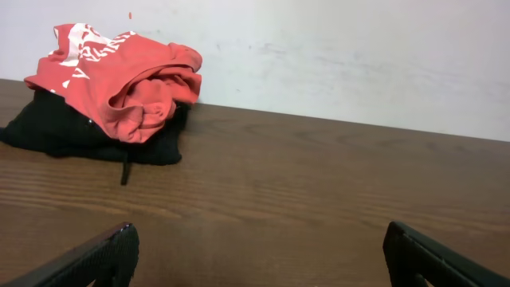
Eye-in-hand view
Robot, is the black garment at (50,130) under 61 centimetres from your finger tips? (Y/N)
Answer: Y
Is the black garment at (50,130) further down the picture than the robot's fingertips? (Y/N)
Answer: N.
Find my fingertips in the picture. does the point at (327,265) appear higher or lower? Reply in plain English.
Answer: The point at (327,265) is lower in the picture.
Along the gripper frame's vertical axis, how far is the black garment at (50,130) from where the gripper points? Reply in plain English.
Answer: The TCP, moving up or down in the gripper frame to center on the black garment at (50,130), needs to go 6 centimetres down.
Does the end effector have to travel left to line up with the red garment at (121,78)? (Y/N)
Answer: Y
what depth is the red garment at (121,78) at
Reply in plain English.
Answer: The red garment at (121,78) lies at roughly 33 centimetres from the camera.
